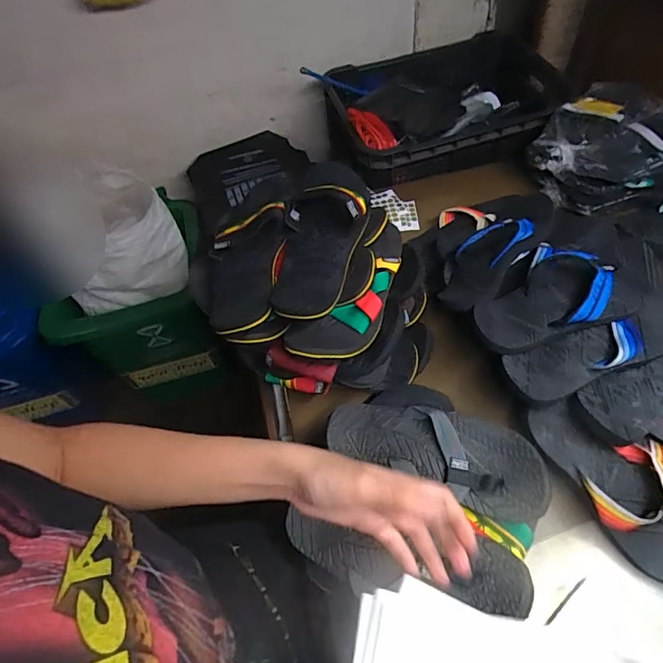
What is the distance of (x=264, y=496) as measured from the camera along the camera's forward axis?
14.52 inches

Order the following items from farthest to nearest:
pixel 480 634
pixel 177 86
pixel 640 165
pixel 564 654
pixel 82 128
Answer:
pixel 82 128 → pixel 177 86 → pixel 640 165 → pixel 480 634 → pixel 564 654

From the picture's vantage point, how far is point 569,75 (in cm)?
110.3

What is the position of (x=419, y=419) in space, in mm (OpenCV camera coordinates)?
(112, 105, 584)

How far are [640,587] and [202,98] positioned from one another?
4.132 ft

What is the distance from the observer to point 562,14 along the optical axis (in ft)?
3.248

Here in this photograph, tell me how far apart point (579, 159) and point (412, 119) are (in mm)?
400

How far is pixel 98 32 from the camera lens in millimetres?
927

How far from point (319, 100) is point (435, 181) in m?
0.409

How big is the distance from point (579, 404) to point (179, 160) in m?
1.162

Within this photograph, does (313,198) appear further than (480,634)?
Yes

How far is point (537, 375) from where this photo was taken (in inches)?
22.56

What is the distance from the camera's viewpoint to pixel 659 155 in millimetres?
753

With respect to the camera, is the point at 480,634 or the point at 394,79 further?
the point at 394,79

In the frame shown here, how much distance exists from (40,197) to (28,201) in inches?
1.02

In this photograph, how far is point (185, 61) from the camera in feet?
3.216

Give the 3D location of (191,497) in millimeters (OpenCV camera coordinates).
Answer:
(-108, 125, 379)

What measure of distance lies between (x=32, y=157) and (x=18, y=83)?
7.20 inches

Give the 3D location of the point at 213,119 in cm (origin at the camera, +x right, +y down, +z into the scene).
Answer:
(-31.9, -57.7, 116.8)

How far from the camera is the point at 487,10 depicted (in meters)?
1.062

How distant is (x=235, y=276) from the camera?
0.613 m

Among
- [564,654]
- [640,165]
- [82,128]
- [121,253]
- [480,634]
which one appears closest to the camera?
[564,654]

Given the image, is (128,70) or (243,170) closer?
(128,70)
